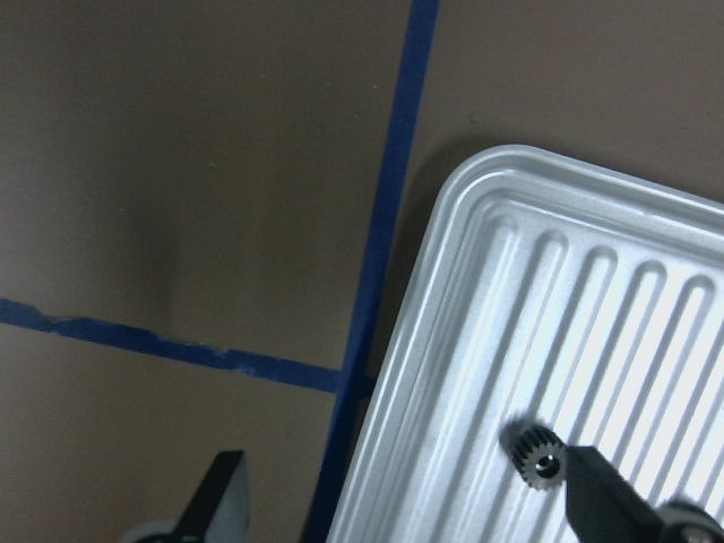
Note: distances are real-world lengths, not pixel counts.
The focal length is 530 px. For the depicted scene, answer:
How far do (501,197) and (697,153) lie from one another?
0.076 m

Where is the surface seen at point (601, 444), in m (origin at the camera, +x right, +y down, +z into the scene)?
(0.098, 0.071, 0.217)

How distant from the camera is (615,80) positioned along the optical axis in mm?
198

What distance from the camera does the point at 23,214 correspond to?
0.213m

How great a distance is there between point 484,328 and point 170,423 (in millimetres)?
137

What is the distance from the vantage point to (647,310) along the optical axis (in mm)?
208

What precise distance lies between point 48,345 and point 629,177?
0.242 metres

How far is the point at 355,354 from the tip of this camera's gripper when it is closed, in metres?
0.063

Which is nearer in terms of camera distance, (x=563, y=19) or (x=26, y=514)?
(x=563, y=19)

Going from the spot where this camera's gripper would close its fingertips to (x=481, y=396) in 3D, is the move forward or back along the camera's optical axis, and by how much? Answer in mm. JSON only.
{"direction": "forward", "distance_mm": 55}

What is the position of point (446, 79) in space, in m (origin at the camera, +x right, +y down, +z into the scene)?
(0.031, -0.073, 0.201)

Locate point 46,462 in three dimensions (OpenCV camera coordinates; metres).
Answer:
(-0.138, 0.083, 0.227)

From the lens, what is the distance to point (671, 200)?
0.657 feet

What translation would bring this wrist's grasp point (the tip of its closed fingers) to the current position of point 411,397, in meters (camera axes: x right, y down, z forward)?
(0.007, -0.006, 0.055)

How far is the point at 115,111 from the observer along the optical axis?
206 millimetres

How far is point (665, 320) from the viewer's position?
209mm

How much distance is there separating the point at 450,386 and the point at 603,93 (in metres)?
0.128

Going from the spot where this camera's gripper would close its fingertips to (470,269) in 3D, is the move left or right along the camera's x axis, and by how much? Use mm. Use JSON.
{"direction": "right", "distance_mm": 30}

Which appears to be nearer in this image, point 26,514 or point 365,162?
point 365,162

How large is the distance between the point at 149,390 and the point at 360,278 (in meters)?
0.101

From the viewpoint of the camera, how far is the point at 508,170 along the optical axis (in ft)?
0.659

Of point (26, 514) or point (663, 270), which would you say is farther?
point (26, 514)

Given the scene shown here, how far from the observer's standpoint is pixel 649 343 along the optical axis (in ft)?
0.690

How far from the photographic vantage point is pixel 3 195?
0.212 m

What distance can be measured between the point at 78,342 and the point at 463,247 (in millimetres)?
163
